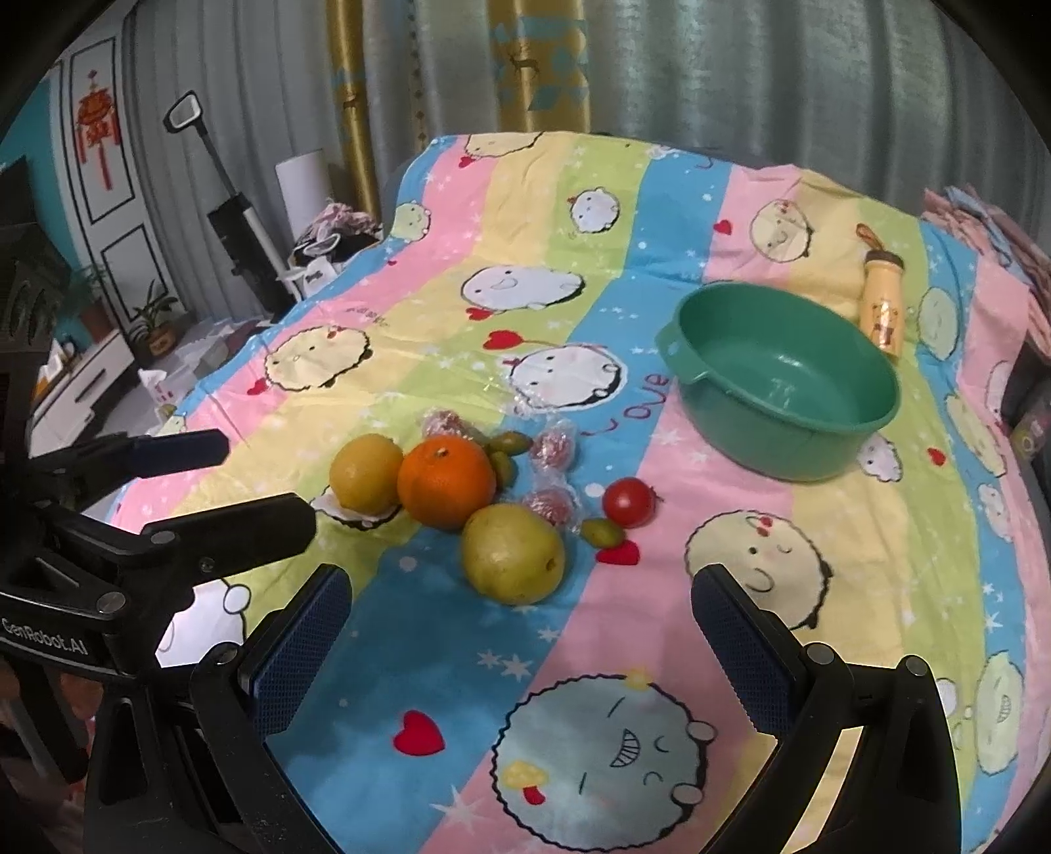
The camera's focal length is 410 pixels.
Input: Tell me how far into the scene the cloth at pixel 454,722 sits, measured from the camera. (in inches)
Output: 6.8 inches
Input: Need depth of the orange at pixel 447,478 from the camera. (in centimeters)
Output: 24.4 centimeters
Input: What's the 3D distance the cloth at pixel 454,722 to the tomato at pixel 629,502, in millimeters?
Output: 165 millimeters
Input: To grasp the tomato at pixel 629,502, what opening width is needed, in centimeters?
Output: 3.5 centimeters
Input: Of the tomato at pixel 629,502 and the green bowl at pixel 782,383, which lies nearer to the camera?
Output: the tomato
